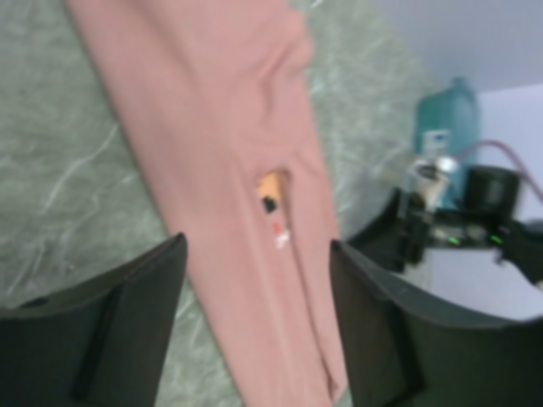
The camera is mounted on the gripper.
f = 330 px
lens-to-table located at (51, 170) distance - 227 millimeters
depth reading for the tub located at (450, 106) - 667 millimeters
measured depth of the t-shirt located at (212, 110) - 325 millimeters
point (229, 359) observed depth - 357 millimeters
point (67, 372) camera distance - 65 millimeters
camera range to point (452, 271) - 852 millimeters
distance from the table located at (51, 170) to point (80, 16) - 112 millimeters
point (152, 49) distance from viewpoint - 277 millimeters
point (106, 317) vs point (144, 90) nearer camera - point (106, 317)
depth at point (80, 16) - 235 millimeters
